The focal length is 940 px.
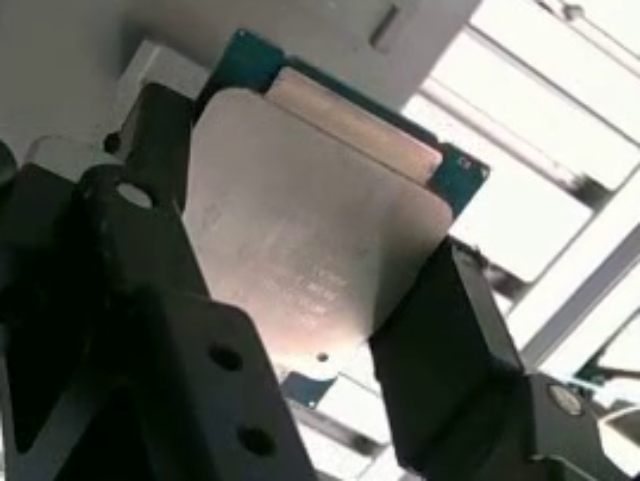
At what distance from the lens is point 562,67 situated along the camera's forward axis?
0.282 m

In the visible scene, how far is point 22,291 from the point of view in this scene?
0.343 ft

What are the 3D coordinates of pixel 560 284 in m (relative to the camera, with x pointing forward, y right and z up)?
(0.314, 0.078, -0.014)

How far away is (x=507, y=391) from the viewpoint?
0.126 m

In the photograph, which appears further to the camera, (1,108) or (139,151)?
(1,108)

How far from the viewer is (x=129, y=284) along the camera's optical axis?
0.092 meters

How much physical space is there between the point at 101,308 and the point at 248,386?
1.9cm

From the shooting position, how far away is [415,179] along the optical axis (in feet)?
0.474

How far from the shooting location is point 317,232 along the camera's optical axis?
14.5cm

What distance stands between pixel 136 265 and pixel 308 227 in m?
0.052

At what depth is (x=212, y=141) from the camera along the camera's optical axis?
0.448ft

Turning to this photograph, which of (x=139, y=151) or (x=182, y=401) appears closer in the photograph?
(x=182, y=401)

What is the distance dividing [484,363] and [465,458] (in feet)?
0.044

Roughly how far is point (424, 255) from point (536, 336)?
185 millimetres

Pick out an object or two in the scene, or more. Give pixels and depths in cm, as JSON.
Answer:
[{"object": "cpu", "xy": [320, 229], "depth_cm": 14.5}]

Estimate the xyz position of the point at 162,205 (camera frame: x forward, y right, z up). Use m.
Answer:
(0.111, -0.019, 0.004)

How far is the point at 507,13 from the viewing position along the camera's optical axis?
27.3 centimetres

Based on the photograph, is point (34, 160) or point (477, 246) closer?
point (34, 160)
